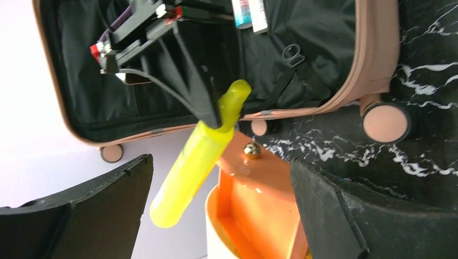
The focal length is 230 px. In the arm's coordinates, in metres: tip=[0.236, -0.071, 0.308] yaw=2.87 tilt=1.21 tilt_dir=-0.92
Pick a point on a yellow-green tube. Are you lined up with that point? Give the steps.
Yellow-green tube: pixel (209, 140)
Spot straight below the gripper: (449, 116)
Error right in the image ≈ -0.040 m
Error up in the image ≈ -0.001 m
Image right, in the arm's axes = (cos(yaw), sin(yaw)) = (cos(2.87), sin(2.87)) = (-0.963, 0.268)
Image up, in the arm's axes = (-sin(yaw), cos(yaw)) = (-0.268, -0.963)
Move = error right · image right + error up · image up = -0.040 · (-0.963, 0.268) + (-0.001) · (-0.268, -0.963) = (0.039, -0.010) m
Target = tip + move = (0.236, -0.071) + (0.039, -0.010) = (0.275, -0.081) m
Length of the move = √(0.039² + (-0.010)²) = 0.040 m
Lined up (within 0.02 m)? 0.040 ≥ 0.02, so no
